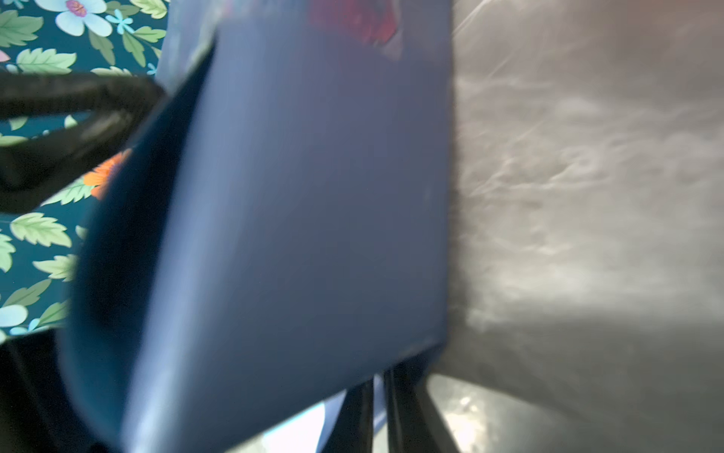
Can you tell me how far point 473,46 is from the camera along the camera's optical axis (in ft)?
0.331

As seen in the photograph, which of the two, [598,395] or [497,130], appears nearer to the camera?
[598,395]

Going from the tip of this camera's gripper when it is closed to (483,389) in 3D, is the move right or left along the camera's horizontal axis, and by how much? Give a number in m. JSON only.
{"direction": "right", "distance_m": 0.033}

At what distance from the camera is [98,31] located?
472mm

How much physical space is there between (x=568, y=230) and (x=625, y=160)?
0.83 inches

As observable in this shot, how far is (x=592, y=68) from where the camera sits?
0.074 metres

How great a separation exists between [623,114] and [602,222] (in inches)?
1.10

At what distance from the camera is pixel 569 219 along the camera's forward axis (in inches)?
2.79

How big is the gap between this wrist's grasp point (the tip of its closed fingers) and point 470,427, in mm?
35

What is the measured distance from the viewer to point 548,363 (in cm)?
6.8

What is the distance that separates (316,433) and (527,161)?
140mm

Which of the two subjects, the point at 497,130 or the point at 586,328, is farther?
the point at 497,130

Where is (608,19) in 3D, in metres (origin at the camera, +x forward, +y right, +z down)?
(0.073, 0.066, -0.054)

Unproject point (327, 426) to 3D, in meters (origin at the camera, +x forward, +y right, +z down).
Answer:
(0.113, -0.024, 0.087)

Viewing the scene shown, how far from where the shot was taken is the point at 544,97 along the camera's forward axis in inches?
3.17

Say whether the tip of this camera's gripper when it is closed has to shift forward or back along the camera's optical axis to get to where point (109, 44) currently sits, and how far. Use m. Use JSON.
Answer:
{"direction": "forward", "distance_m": 0.388}

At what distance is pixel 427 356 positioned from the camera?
0.090 meters

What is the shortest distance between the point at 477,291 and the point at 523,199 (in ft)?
0.102

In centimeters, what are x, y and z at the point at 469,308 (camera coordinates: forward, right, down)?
(8.4, 3.0, 2.8)

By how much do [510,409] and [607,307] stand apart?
0.037m

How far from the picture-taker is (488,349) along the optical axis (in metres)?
0.078

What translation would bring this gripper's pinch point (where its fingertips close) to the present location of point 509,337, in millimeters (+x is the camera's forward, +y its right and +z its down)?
(-19, 40, -17)

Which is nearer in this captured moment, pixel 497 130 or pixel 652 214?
pixel 652 214

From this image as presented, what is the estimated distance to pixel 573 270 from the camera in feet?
0.224
